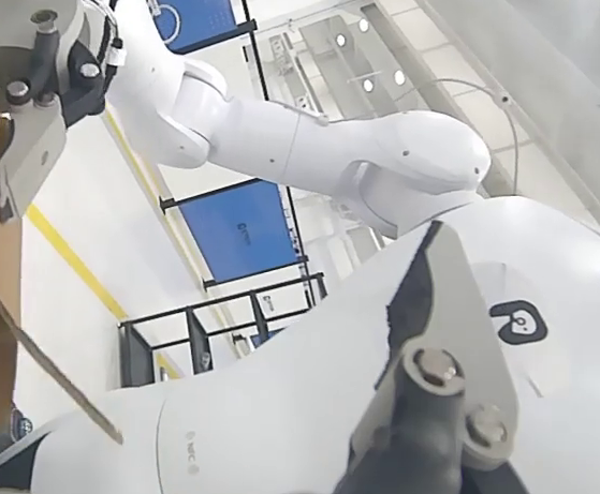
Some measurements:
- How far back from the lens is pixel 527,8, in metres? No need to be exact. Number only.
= 4.86
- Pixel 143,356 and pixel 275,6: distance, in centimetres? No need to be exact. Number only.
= 471
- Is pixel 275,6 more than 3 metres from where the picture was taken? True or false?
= true
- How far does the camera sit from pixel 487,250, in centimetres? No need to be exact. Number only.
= 44
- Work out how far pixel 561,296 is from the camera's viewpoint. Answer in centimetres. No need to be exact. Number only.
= 41
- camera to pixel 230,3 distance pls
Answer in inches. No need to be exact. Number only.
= 121
